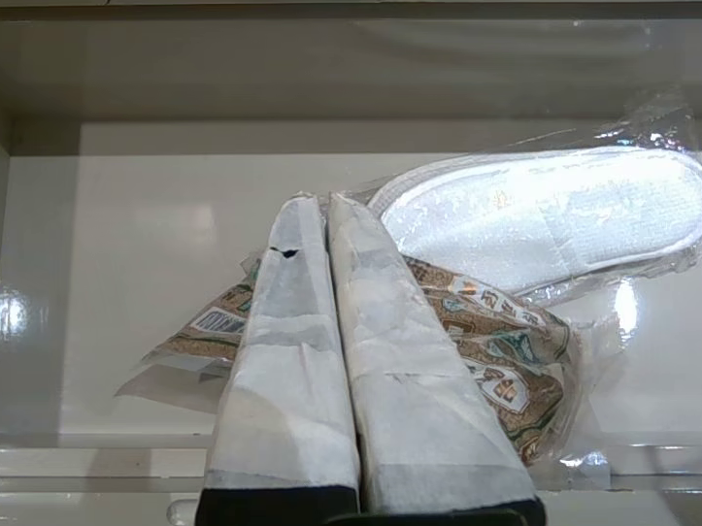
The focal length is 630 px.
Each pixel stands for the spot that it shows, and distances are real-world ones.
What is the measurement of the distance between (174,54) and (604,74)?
12.30 inches

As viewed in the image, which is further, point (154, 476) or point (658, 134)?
point (658, 134)

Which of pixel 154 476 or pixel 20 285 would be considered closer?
pixel 154 476

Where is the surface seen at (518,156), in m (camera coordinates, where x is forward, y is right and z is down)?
(0.527, 0.134, -0.086)

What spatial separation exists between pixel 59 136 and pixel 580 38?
16.05 inches

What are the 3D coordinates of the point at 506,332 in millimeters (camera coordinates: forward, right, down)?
(422, 98, 44)

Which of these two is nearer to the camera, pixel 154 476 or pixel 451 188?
pixel 154 476

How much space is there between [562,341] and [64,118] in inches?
16.93

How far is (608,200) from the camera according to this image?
51.1cm

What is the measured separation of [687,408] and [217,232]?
1.311 feet

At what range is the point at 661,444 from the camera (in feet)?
1.721

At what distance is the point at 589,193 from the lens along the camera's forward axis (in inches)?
20.10

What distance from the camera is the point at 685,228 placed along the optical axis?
0.519 m

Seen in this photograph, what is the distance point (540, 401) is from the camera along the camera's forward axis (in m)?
0.398

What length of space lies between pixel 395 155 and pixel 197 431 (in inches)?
11.04

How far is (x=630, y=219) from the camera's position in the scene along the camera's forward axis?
514 millimetres

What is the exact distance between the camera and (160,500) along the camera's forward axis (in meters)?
0.307

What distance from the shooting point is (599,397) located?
527mm

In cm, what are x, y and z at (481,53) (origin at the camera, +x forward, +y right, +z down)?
(43.9, 8.7, -14.3)

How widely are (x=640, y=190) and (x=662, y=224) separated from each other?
32mm

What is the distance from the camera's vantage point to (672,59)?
464mm
